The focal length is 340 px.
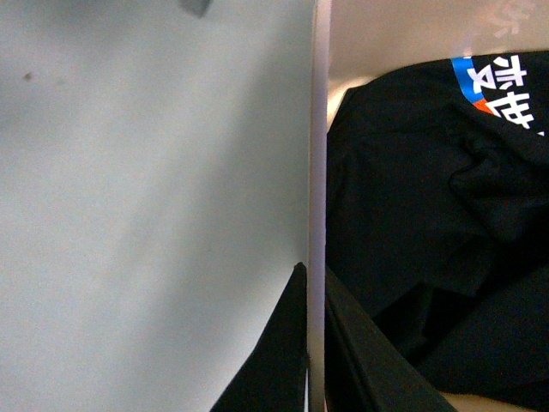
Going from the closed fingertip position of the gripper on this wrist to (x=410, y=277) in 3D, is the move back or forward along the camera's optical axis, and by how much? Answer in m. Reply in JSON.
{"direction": "forward", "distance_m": 0.131}

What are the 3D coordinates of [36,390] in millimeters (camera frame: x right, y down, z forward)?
(-225, 169, 321)

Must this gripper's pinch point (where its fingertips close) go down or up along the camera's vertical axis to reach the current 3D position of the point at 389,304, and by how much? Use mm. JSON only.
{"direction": "down", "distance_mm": 44}

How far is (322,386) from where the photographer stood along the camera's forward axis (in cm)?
7.5

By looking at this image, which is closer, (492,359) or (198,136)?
(492,359)

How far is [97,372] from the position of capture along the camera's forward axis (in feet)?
1.053

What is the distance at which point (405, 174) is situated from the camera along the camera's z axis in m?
0.243

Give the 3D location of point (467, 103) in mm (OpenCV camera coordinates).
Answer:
(136, -76, 240)

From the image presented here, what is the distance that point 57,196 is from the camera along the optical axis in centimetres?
34.2

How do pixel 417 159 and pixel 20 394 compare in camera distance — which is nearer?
pixel 417 159

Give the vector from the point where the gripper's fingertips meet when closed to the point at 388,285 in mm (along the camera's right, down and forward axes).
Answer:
(67, 32, 129)

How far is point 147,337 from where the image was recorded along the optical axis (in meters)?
0.320

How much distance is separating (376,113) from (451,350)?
0.552ft

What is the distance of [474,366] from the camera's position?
8.62 inches

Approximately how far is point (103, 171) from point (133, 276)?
0.110 m

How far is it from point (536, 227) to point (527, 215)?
1.3 cm

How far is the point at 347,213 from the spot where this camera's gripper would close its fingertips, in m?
0.141

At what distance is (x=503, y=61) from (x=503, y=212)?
0.349 feet

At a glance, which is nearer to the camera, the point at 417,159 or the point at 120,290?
the point at 417,159

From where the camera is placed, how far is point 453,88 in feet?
0.792

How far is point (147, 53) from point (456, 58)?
0.931ft

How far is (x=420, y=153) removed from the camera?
245 mm

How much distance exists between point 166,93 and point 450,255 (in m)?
0.294

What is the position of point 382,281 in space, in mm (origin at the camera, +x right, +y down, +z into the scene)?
(73, 47, 231)

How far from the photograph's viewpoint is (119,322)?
32.5 centimetres
